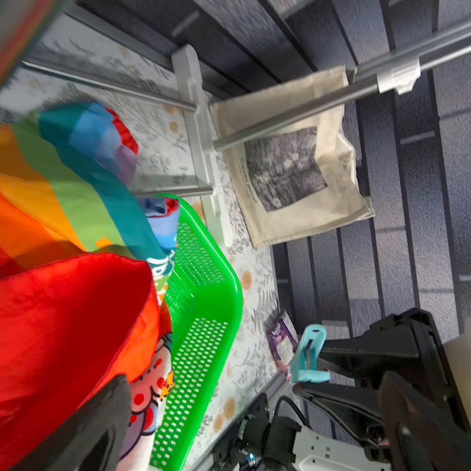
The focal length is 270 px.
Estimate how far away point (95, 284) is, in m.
0.272
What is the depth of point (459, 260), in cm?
62.0
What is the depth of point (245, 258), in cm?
68.3
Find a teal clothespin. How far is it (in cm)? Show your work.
Position in the image: (304, 373)
Endpoints: (306, 327), (310, 382)
Apparent size = sqrt((310 - 306)^2 + (382 - 327)^2) = 55 px
True size ≈ 3.6 cm
Depth = focal length * true size / apparent size = 270 * 3.6 / 55 = 17.7 cm
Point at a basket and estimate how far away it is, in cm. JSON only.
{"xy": [205, 295], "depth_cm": 50.5}
